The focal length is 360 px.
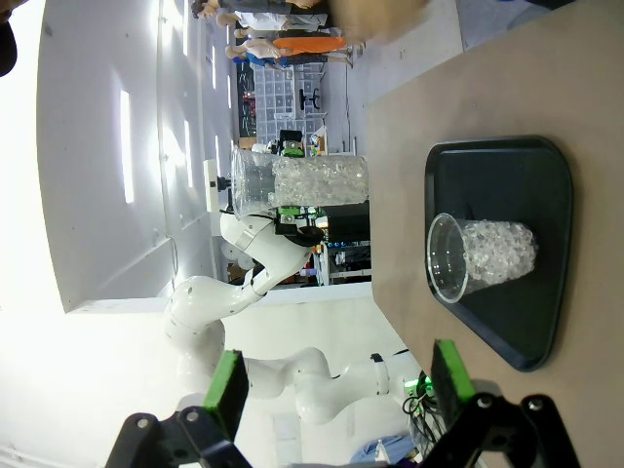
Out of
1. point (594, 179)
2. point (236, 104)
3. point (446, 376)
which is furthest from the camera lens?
point (236, 104)

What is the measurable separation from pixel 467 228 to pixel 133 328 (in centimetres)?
108.7

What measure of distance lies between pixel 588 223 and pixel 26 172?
1.70m

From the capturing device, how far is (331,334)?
43.19 inches

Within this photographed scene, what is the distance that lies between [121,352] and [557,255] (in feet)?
4.04

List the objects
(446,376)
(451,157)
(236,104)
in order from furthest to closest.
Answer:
(236,104) → (451,157) → (446,376)

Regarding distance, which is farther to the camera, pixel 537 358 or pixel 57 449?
pixel 57 449

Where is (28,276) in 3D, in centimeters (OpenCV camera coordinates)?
(-112.0, 12.6, 112.4)

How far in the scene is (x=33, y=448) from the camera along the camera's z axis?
3.539ft

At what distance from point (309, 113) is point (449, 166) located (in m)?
5.32

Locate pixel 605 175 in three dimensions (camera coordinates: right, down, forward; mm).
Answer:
(267, -62, 230)

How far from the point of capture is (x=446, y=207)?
54.0 centimetres

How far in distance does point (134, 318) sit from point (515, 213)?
1113 mm

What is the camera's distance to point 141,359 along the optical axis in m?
1.07

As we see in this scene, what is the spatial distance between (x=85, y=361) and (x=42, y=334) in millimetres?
219

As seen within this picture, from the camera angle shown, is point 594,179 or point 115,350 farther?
point 115,350

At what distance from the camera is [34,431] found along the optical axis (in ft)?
3.52

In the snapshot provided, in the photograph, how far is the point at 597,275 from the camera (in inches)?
9.94

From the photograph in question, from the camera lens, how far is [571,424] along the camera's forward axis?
0.27 meters

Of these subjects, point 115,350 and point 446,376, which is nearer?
point 446,376

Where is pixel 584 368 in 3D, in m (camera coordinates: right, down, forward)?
(0.281, 0.124, 0.264)

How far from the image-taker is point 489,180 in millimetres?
417

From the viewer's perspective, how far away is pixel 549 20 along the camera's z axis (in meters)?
0.25
